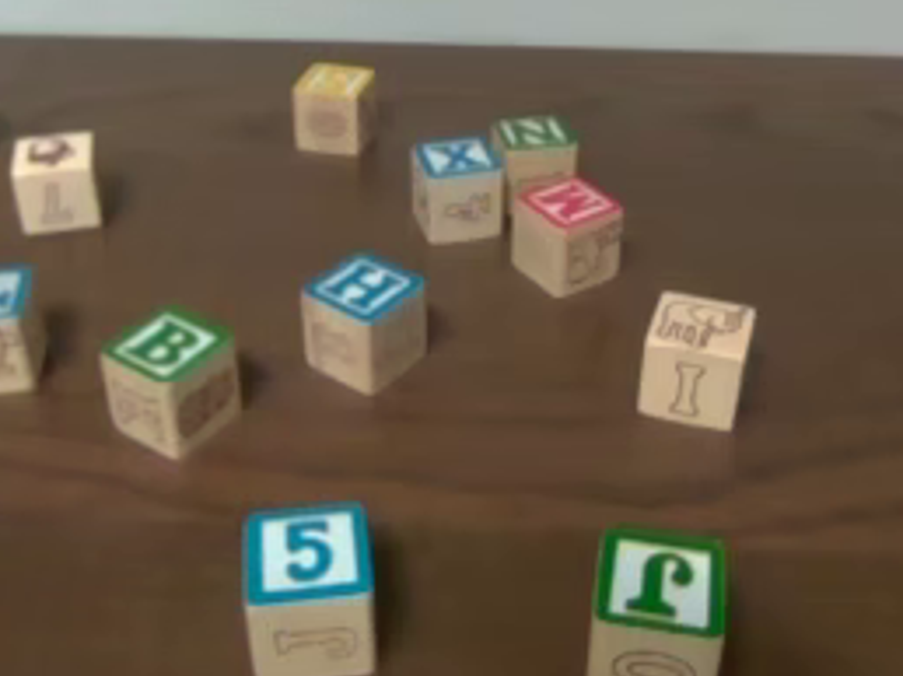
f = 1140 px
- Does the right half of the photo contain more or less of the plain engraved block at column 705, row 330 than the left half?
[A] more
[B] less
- [A] more
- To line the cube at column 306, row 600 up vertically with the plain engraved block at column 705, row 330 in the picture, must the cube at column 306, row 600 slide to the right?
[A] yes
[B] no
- [A] yes
